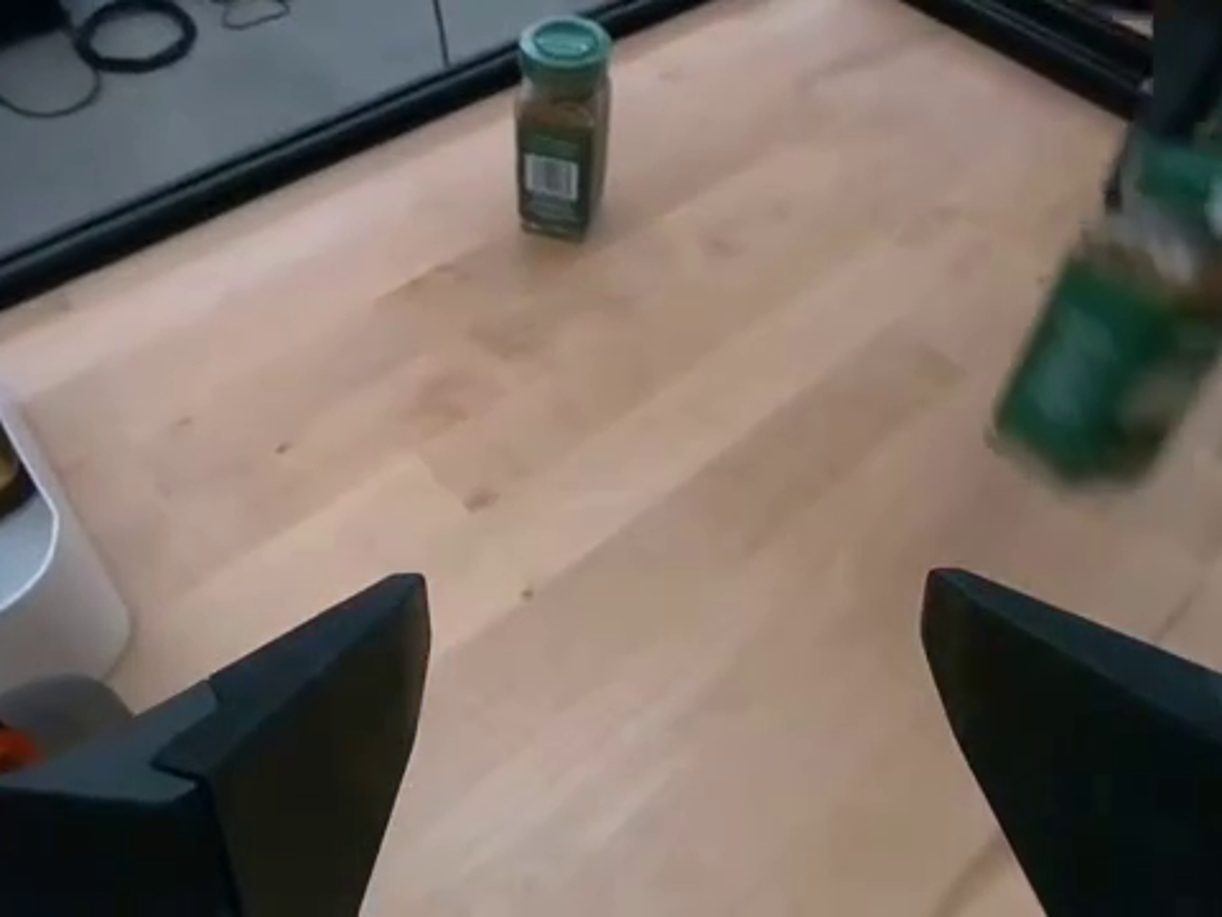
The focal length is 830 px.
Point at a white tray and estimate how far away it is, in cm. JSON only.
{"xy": [49, 632], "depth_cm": 28.5}
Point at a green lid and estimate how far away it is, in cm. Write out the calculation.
Pixel: (563, 42)
Edges: (520, 50), (609, 50)
Size in pixels = 609 - 520 = 89 px
True size ~ 4.3 cm
Distance from the camera = focal length * true size / size in pixels = 830 * 4.3 / 89 = 40.1 cm
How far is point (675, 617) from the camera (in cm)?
35.2
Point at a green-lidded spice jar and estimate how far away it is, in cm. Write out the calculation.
Pixel: (563, 103)
Edges: (518, 127), (607, 127)
Size in pixels = 607 - 518 = 89 px
True size ~ 4.6 cm
Distance from the camera = focal length * true size / size in pixels = 830 * 4.6 / 89 = 42.9 cm
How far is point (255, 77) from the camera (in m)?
1.93
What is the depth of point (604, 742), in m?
0.32
